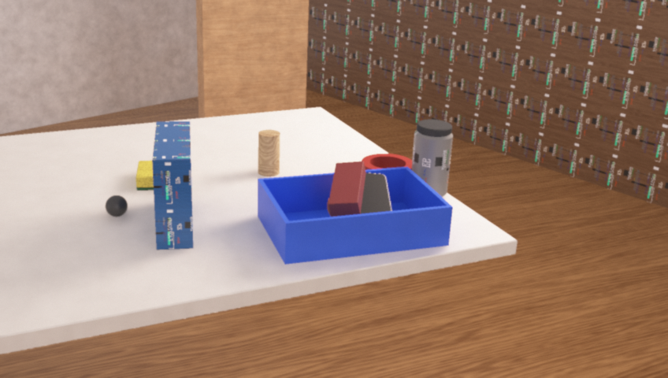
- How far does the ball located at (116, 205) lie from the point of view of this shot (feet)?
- 4.7 ft
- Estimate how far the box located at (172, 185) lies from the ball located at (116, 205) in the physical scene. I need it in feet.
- 0.6 ft
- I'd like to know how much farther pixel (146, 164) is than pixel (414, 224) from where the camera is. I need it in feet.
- 0.9 ft
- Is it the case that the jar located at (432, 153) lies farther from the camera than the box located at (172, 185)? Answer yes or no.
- yes
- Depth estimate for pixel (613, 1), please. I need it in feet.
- 13.2 ft
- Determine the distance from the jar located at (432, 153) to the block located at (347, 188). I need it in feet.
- 0.8 ft
